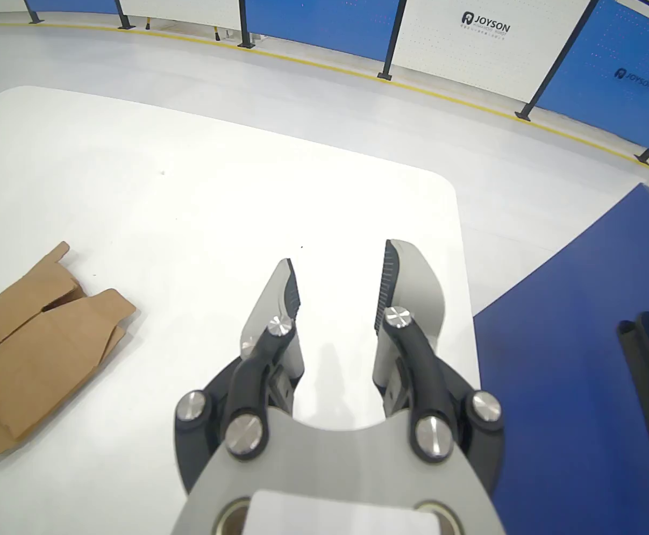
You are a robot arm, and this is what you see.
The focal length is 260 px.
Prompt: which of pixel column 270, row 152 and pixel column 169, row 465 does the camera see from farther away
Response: Pixel column 270, row 152.

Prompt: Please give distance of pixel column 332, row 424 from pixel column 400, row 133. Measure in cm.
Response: Around 140.3 cm.

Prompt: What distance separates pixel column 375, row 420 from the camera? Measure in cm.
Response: Around 25.7 cm.

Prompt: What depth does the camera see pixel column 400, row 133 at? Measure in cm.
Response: Around 129.4 cm.

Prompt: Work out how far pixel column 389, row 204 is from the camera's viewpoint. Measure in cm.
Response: Around 47.5 cm.

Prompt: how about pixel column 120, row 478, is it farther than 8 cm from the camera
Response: Yes.

